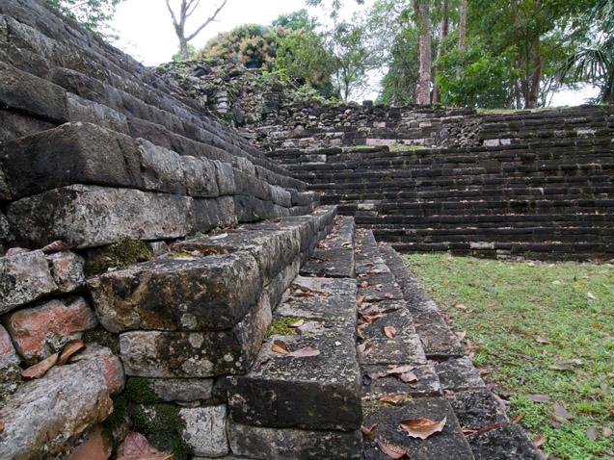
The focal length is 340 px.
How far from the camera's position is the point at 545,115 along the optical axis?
10155mm

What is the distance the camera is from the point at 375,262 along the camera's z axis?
4.19 meters

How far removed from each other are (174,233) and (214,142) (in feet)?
7.95

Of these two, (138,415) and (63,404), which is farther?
(138,415)

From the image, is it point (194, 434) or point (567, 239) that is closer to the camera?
point (194, 434)

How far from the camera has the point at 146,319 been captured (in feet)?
4.00

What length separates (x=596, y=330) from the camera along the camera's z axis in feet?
9.99

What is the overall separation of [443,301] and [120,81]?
150 inches

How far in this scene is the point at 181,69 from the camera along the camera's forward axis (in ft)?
43.5

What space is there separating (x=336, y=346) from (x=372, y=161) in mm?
8356

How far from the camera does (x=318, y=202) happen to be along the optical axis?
7497 mm

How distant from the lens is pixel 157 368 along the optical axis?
1.25 m

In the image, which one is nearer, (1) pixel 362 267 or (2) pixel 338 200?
(1) pixel 362 267

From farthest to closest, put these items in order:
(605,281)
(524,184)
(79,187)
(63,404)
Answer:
(524,184) → (605,281) → (79,187) → (63,404)

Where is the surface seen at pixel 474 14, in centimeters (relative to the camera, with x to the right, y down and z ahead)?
(927, -1192, 1911)

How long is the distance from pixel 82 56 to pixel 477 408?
3.23m

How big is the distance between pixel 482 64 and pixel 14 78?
14651mm

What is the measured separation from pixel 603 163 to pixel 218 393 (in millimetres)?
10113

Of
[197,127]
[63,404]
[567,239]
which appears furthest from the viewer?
[567,239]

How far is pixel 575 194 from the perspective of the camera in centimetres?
742

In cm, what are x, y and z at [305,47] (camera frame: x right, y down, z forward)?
(-14, -1114, 2088)

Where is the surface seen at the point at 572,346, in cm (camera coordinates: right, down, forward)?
(209, 92, 273)

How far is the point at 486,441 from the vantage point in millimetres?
1522
